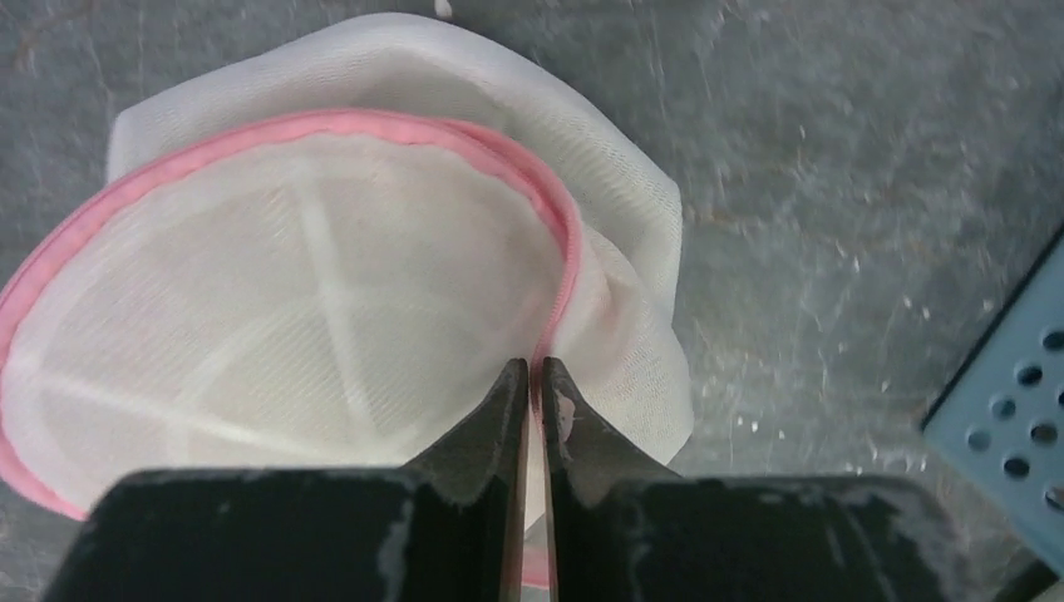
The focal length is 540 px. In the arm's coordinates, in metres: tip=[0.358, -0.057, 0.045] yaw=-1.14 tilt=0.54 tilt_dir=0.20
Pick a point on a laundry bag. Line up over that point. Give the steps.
Laundry bag: pixel (378, 220)
Going straight down, the gripper lands at: (519, 320)
Offset right in the image ≈ -0.038 m
Offset up in the image ≈ 0.042 m
Image right, in the arm's axes = (cos(yaw), sin(yaw)) = (cos(-1.14), sin(-1.14)) = (0.418, -0.909)
Image up, in the arm's axes = (-sin(yaw), cos(yaw)) = (0.909, 0.418)
Move = offset right * image right + offset up * image up = -0.038 * (0.418, -0.909) + 0.042 * (0.909, 0.418) = (0.022, 0.052) m
Goal = tip + move = (0.358, -0.057) + (0.022, 0.052) = (0.380, -0.005) m
Length of the move = sqrt(0.022^2 + 0.052^2) = 0.056 m
Already lined up (within 0.02 m)? 0.056 >= 0.02, so no
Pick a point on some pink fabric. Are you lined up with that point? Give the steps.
Pink fabric: pixel (493, 153)
Going straight down, the gripper lands at: (519, 320)
Offset right in the image ≈ -0.009 m
Offset up in the image ≈ 0.057 m
Image right, in the arm's axes = (cos(yaw), sin(yaw)) = (cos(-1.14), sin(-1.14)) = (0.418, -0.909)
Image up, in the arm's axes = (-sin(yaw), cos(yaw)) = (0.909, 0.418)
Move = offset right * image right + offset up * image up = -0.009 * (0.418, -0.909) + 0.057 * (0.909, 0.418) = (0.048, 0.032) m
Goal = tip + move = (0.358, -0.057) + (0.048, 0.032) = (0.406, -0.025) m
Length of the move = sqrt(0.048^2 + 0.032^2) = 0.058 m
Lined up (within 0.02 m)? 0.058 >= 0.02, so no
